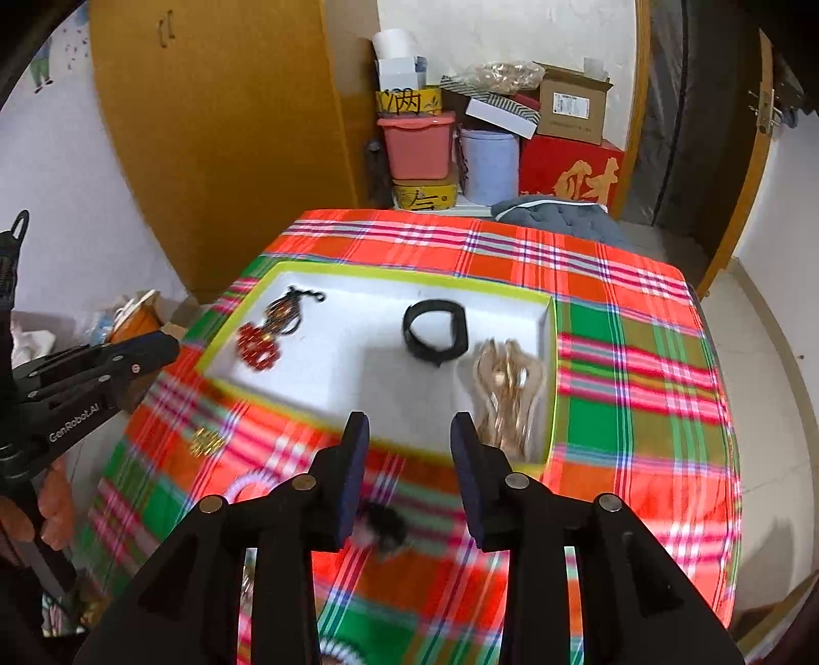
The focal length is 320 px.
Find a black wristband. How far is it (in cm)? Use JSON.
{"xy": [419, 349], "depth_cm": 24.6}
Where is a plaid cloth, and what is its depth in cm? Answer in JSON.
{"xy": [644, 430], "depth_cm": 19.2}
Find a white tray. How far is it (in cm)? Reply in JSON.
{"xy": [345, 361], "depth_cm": 26.1}
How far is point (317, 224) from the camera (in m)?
0.424
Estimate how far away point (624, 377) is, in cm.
22.6
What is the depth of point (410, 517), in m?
0.180
